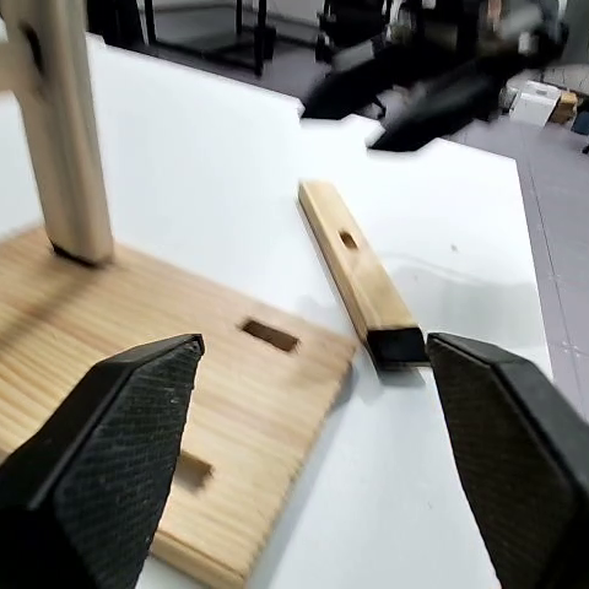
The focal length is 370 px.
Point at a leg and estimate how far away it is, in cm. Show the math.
Pixel: (59, 115)
Edges: (27, 135), (94, 127)
Size in pixels = √((94 - 27)² + (135 - 127)²) = 67 px
True size ≈ 3.3 cm
Depth = focal length · true size / size in pixels = 370 · 3.3 / 67 = 18.2 cm
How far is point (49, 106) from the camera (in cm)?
18.0
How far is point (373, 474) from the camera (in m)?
0.202
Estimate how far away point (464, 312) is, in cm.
31.2
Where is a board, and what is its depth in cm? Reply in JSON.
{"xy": [39, 315], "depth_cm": 20.5}
